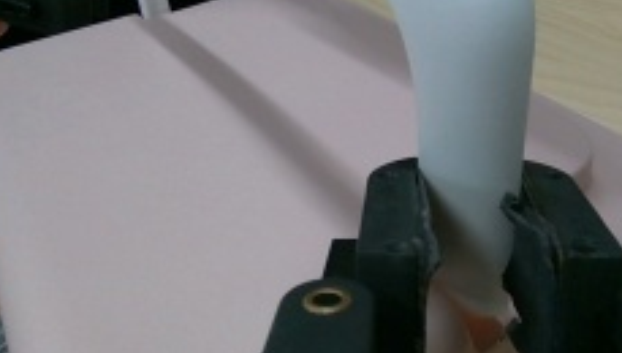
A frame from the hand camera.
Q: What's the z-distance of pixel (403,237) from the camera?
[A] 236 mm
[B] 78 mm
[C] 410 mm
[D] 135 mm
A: B
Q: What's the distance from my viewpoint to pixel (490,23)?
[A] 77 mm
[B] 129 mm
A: A
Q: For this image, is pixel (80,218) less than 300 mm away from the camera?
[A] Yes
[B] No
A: A
